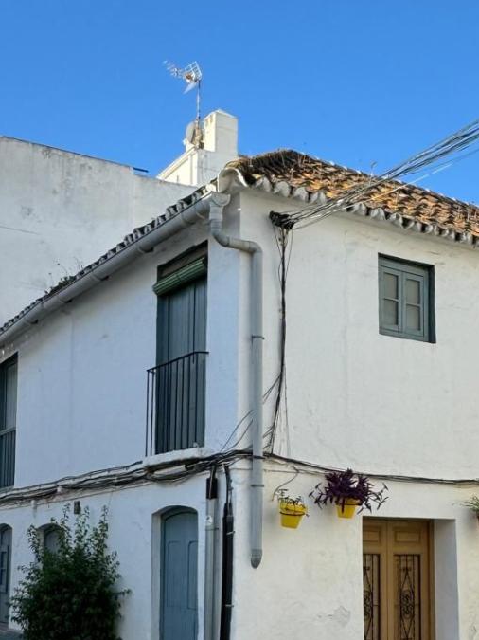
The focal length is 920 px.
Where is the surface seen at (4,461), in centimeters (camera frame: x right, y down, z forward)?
(-396, 237, 1540)

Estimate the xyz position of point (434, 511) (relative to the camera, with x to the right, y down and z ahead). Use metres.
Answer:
(2.11, 2.07, 9.81)

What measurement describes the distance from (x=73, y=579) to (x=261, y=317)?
4.03 m

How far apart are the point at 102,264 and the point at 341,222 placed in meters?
3.12

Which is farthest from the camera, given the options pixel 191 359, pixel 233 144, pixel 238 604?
pixel 233 144

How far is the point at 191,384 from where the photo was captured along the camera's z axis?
9.73m

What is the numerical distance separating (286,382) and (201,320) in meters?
1.34

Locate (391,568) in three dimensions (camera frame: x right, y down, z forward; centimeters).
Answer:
(167, 271, 985)

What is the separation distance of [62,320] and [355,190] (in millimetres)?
5821

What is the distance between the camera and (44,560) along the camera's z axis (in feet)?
36.0

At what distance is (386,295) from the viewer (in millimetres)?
10106

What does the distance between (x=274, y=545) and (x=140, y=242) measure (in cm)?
375

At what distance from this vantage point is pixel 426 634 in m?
10.0

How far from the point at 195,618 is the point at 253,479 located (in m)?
1.72

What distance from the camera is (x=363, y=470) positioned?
370 inches

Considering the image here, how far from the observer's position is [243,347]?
896 cm

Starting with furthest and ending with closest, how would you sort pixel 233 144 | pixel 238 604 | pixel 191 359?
pixel 233 144 > pixel 191 359 > pixel 238 604

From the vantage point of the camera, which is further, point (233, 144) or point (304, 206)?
point (233, 144)

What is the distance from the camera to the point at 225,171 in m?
9.02

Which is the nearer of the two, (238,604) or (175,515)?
(238,604)

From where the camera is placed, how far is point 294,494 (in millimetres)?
8846

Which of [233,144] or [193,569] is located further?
[233,144]

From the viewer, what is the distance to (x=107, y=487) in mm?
11185
